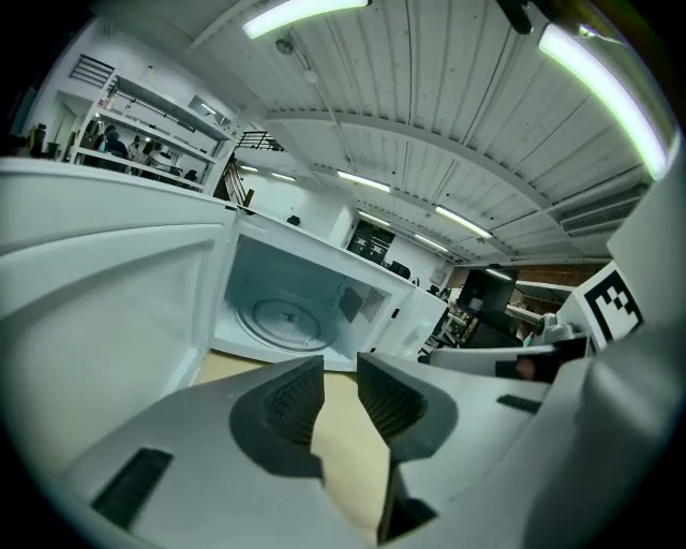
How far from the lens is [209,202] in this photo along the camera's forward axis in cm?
10.3

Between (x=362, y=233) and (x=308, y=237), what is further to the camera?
(x=362, y=233)

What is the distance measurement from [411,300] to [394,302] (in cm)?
3.5

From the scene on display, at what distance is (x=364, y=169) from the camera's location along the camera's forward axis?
334.0 centimetres

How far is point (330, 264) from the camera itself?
23.6 centimetres

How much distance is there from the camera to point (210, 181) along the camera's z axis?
1.993 metres

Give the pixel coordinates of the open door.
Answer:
[97,312]

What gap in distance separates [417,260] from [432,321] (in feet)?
18.779

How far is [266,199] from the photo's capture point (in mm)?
4885

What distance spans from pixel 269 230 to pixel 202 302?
4.90 inches

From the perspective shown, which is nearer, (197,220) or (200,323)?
(197,220)

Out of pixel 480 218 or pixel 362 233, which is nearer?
pixel 480 218

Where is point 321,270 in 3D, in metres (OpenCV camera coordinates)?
(-0.066, -0.012, 0.521)

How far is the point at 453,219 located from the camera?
2705 mm

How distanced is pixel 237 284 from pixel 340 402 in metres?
0.356

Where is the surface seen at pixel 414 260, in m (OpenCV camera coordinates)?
(2.594, -0.514, 5.448)

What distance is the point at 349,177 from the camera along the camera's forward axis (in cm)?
314.6

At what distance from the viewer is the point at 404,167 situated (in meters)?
2.591
